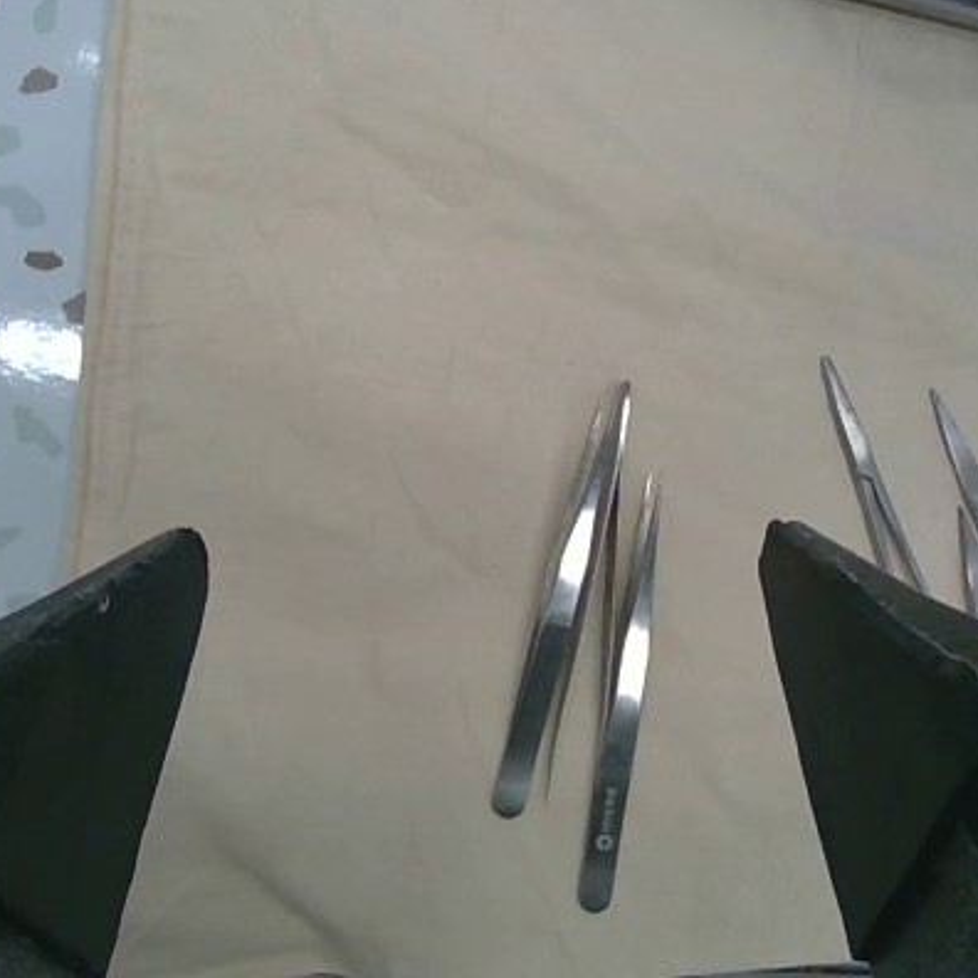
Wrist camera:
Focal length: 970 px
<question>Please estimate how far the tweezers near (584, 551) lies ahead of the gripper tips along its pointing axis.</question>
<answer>0.082 m</answer>
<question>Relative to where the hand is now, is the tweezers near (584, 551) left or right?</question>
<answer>right</answer>
